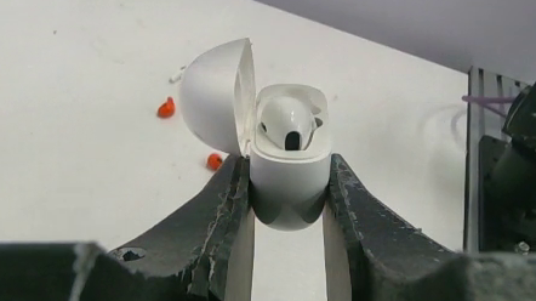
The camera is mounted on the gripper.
Tell me if the white earbud at (288, 121) would slide into a 1in opening without touching the sides. yes
Distance of the charging case at (221, 108) from the lens? In inches, please. Roughly is fine. Maybe 5in.
